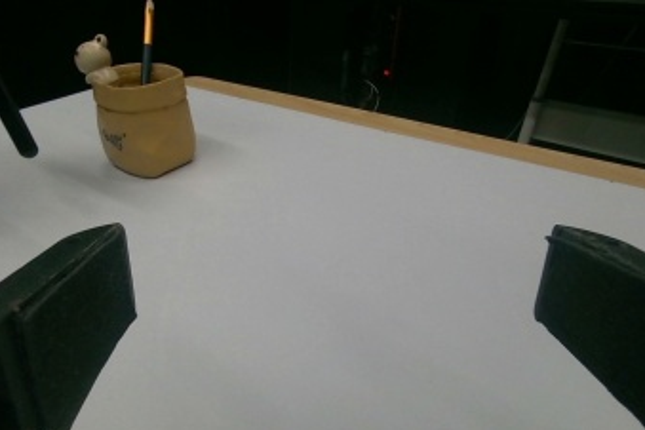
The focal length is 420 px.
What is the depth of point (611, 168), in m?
0.393
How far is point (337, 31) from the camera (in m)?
1.474
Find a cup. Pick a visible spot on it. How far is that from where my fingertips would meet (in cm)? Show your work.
Where the fingertips would meet: pixel (332, 252), depth ≈ 11.2 cm
Cup: pixel (145, 122), depth ≈ 32.4 cm
Ahead = object depth - fingertip depth = 32.4 - 11.2 = 21.2 cm
Right of the fingertips ≈ -13.0 cm
Down from the fingertips ≈ -8.9 cm
Straight-line distance = sqrt(ahead^2 + right^2 + down^2) = sqrt(21.2^2 + (-13.0)^2 + (-8.9)^2) = 26.4 cm
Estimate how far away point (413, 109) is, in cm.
173.7
